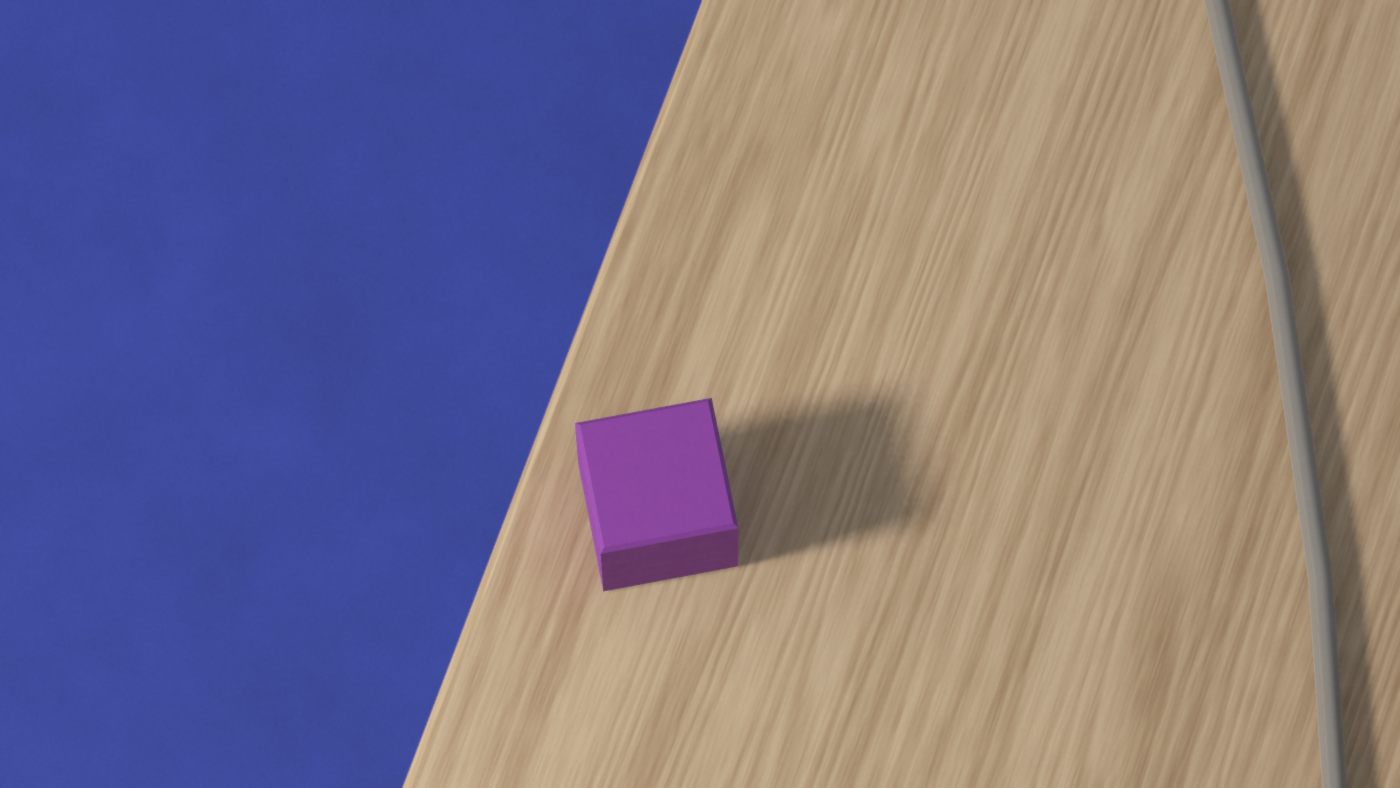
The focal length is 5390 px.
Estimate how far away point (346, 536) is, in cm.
210.5
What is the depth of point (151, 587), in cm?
209.9
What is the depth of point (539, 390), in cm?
212.4
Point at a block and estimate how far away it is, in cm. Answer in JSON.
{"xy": [657, 494], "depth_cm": 117.0}
